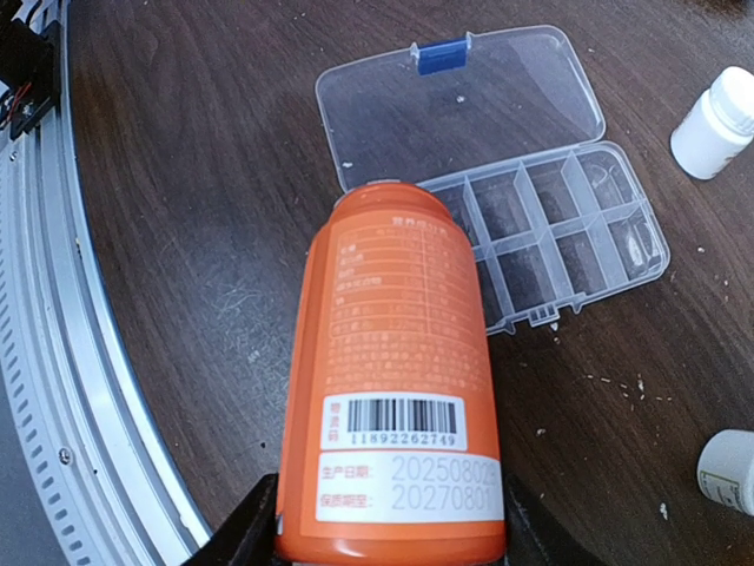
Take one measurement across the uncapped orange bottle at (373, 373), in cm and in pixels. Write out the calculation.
Physical span ≈ 4.5 cm
Edge pixels: (291, 373), (491, 373)
Span in pixels = 491 − 291 = 200 px
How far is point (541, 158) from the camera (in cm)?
16.0
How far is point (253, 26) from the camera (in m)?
0.230
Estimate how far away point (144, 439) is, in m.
0.170
